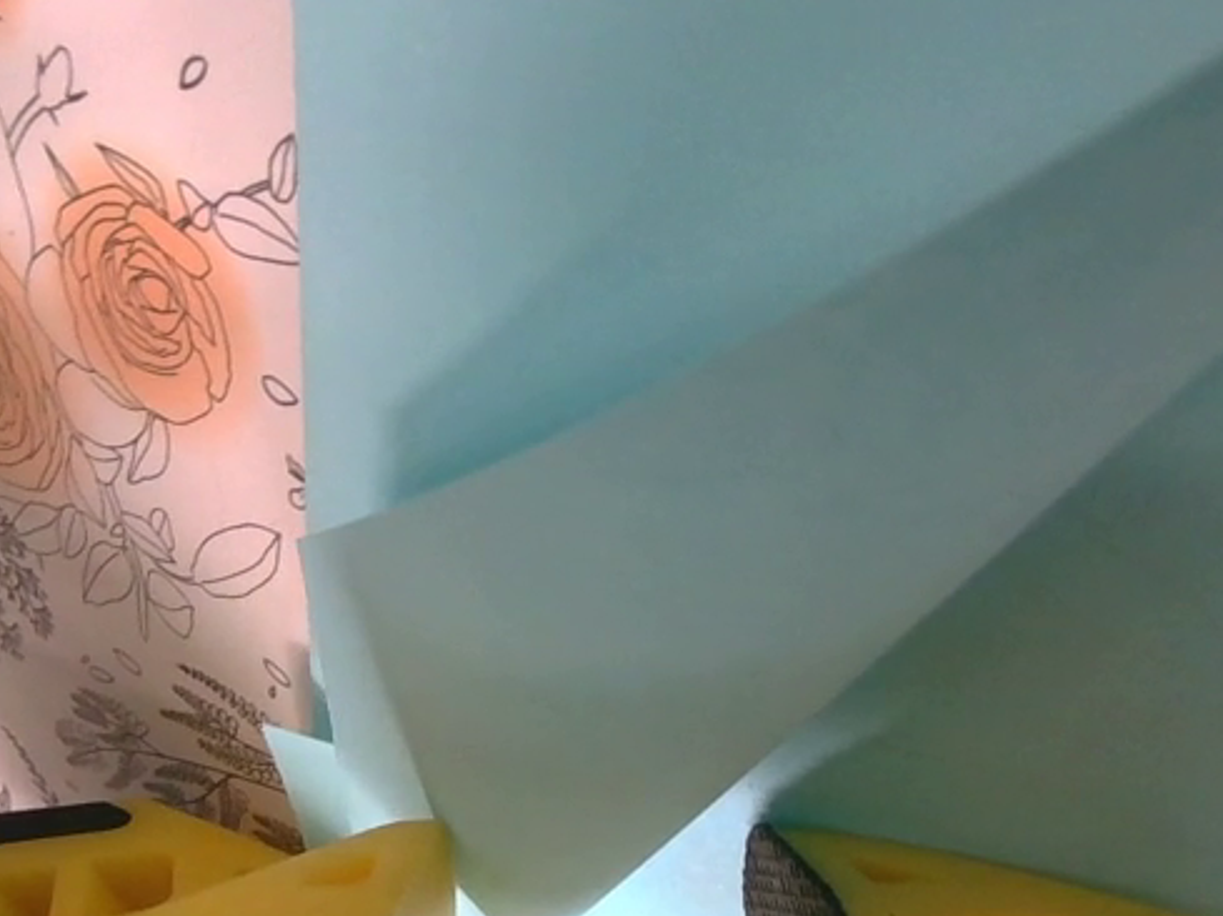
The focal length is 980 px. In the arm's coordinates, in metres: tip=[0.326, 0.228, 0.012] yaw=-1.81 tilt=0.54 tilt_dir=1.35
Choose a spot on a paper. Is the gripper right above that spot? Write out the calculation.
Paper: at (601, 624)
Spot straight below the gripper: (627, 857)
Error right in the picture ~ -0.002 m
Error up in the picture ~ 0.026 m
Picture right, in the arm's axes = (cos(yaw), sin(yaw)) = (cos(-1.81), sin(-1.81)) = (-0.237, -0.972)
Picture up, in the arm's axes = (-sin(yaw), cos(yaw)) = (0.972, -0.237)
Move = error right * picture right + error up * picture up = -0.002 * (-0.237, -0.972) + 0.026 * (0.972, -0.237) = (0.026, -0.004) m
Target = tip + move = (0.326, 0.228) + (0.026, -0.004) = (0.352, 0.224) m
Distance to move = sqrt(0.026**2 + (-0.004)**2) = 0.026 m
Lined up (within 0.02 m)? 0.026 >= 0.02, so no
